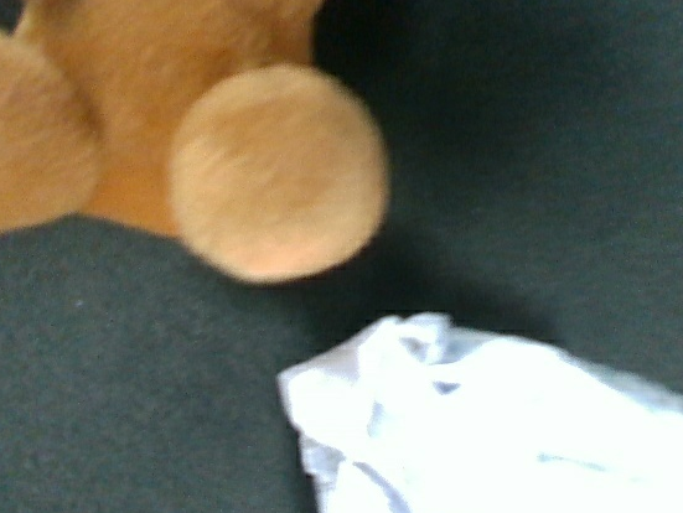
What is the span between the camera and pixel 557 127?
158mm

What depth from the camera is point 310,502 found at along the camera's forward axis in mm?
158

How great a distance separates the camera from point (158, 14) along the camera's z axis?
120 millimetres

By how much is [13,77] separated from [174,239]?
0.059 meters

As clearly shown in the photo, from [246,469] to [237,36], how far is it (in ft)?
0.290

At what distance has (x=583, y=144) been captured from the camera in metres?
0.158

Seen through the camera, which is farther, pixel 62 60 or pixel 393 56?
pixel 393 56

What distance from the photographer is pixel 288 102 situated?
9.2 cm

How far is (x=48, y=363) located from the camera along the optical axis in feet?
0.527

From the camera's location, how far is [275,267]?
0.095 metres

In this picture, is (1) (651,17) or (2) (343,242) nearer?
(2) (343,242)

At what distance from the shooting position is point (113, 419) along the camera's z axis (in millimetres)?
160

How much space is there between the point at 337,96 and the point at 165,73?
0.123 ft

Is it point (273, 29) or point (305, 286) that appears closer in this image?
point (273, 29)

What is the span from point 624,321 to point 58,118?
0.377ft

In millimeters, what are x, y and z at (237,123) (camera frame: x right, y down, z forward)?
(-13, -16, 91)

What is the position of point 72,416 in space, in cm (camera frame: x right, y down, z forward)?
(-5.6, 3.4, 16.0)

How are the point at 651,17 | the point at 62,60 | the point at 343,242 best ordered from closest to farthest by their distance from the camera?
1. the point at 343,242
2. the point at 62,60
3. the point at 651,17

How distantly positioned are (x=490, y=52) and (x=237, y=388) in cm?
8.8

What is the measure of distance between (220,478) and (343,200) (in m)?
0.089

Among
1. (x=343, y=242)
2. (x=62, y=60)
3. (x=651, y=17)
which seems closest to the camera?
(x=343, y=242)

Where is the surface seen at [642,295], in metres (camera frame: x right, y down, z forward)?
(0.062, 0.008, 0.157)

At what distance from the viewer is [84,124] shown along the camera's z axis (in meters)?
0.115
